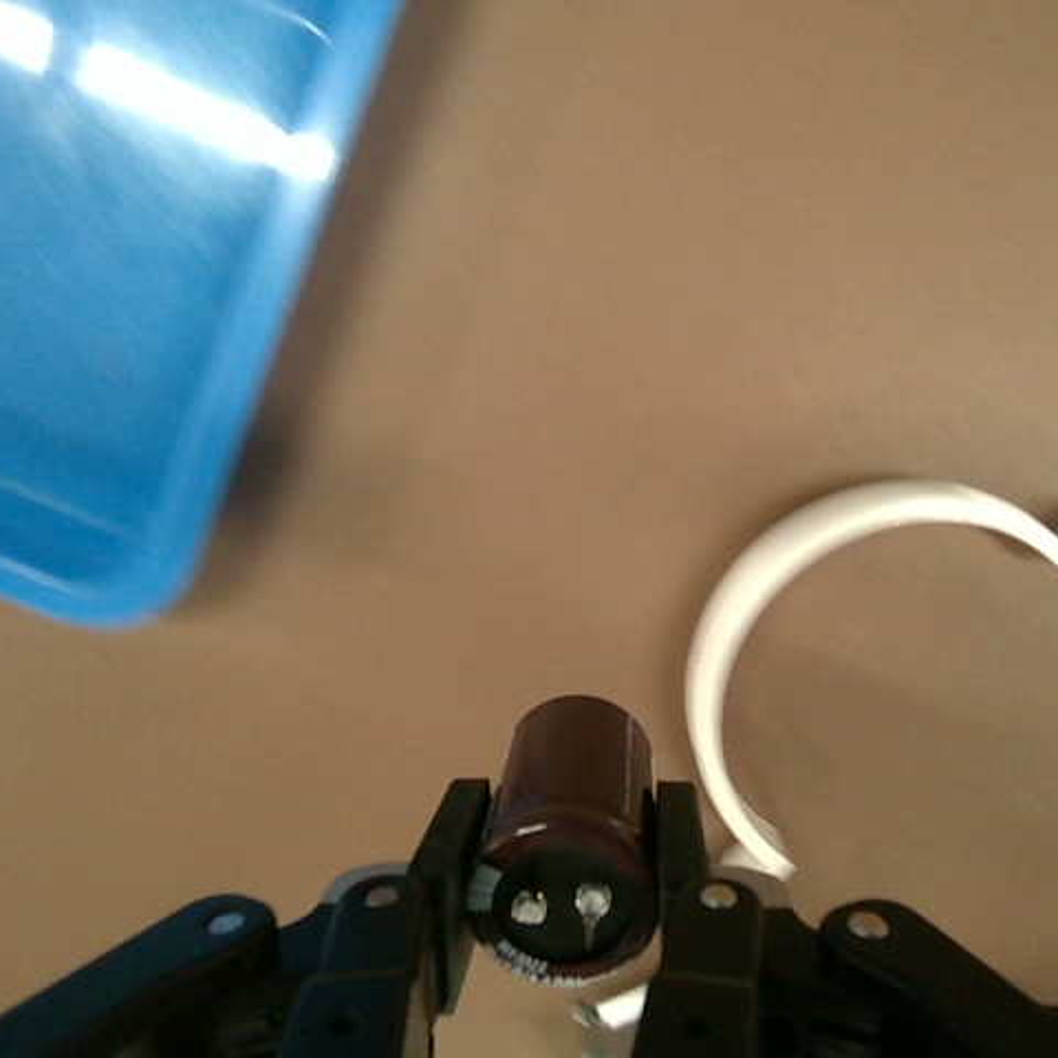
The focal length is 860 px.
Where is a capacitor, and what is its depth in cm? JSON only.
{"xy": [567, 838], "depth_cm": 13.2}
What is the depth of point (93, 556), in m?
0.293
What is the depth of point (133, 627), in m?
0.314
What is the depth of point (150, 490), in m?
0.301
